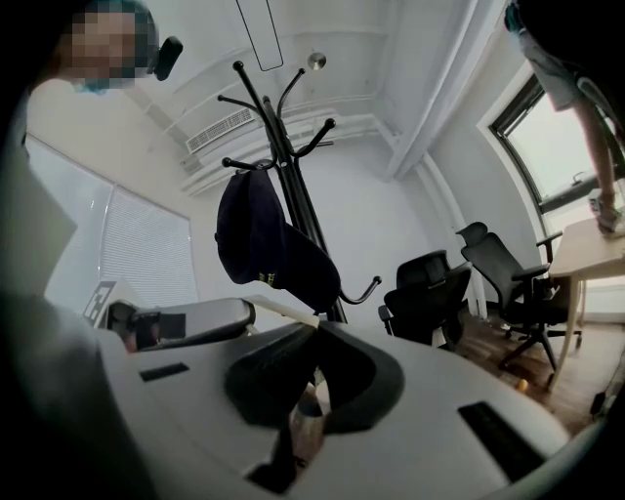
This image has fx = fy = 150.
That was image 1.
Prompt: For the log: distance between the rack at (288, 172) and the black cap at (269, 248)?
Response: 0.6 ft

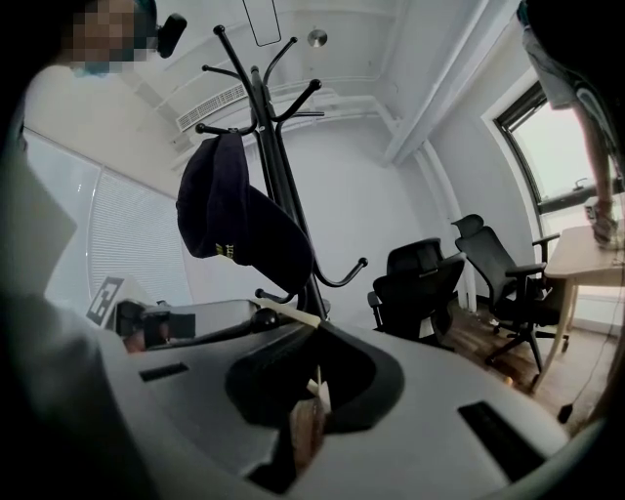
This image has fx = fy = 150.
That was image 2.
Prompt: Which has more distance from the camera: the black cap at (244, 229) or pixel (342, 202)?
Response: pixel (342, 202)

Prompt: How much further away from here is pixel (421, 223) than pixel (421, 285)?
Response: 3.1 ft

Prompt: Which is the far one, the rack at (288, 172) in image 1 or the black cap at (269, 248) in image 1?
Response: the rack

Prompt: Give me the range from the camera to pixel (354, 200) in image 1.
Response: 5.7 ft

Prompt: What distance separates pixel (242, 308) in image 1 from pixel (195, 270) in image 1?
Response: 6.9 ft

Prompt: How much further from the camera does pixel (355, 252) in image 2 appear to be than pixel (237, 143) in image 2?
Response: 4.7 ft

